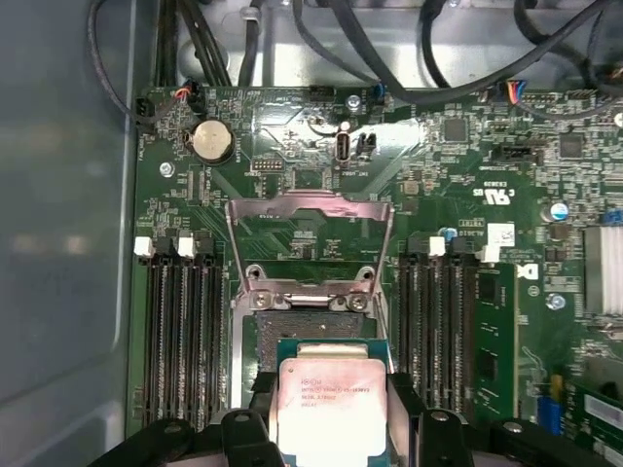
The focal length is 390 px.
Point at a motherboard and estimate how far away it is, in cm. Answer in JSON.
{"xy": [316, 213], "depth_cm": 19.4}
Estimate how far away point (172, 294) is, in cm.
19.0
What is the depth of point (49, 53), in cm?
13.5
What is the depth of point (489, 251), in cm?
17.0
